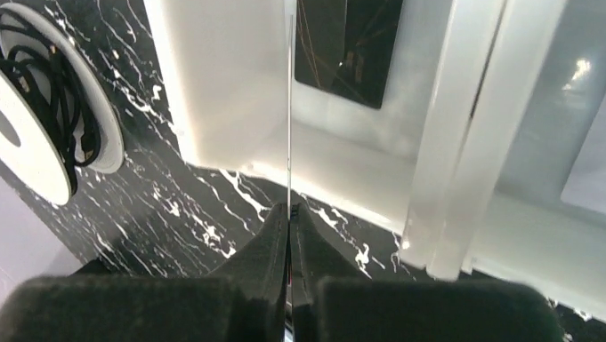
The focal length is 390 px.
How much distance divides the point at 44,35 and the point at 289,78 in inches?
11.01

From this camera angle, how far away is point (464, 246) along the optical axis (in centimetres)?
12.2

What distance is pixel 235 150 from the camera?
20.3 centimetres

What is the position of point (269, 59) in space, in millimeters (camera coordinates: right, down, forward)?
(-18, -60, 203)

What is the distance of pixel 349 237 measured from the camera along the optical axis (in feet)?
0.913

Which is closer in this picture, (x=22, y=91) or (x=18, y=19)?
(x=22, y=91)

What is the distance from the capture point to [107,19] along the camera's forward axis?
292 mm

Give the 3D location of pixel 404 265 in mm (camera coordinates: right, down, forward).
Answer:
(68, 63, 262)

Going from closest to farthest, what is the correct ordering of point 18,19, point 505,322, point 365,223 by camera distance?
point 505,322 → point 365,223 → point 18,19

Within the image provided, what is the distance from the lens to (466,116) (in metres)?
0.098

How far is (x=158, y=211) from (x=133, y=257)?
20.1cm

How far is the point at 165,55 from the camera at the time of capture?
150 millimetres

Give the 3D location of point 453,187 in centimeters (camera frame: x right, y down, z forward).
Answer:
(4.3, 0.5, 11.1)

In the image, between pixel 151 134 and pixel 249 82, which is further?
pixel 151 134

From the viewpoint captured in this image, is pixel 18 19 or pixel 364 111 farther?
pixel 18 19

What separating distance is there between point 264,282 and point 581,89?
0.474 feet

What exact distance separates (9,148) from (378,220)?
1.381 feet

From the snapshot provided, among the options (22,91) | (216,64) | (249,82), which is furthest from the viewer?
(22,91)

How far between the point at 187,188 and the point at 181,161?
0.119 feet

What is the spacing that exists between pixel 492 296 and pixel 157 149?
1.195 feet

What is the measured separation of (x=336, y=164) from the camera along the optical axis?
8.23 inches

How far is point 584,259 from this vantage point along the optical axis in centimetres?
16.5

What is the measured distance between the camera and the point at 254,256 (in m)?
0.093
